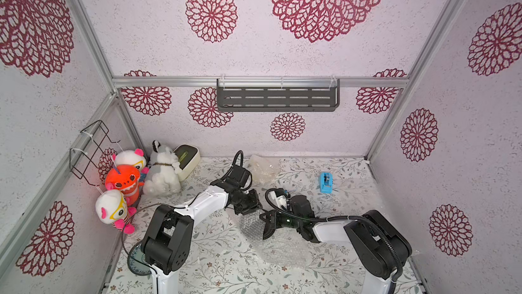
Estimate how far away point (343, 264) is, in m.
0.887
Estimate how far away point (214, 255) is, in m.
0.911
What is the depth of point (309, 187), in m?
1.128
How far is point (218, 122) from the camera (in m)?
1.128
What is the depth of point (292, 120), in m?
1.127
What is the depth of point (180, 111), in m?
1.074
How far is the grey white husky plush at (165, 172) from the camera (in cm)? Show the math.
Opposite edges: (160, 195), (170, 149)
Physical size ≈ 20.8 cm
Size in the image = √((170 − 160)² + (195 − 149)²) = 47 px
Focal length ≈ 240 px
Distance = focal length × physical size ÷ size in the image = 240 × 20.8 ÷ 47 = 106.2 cm
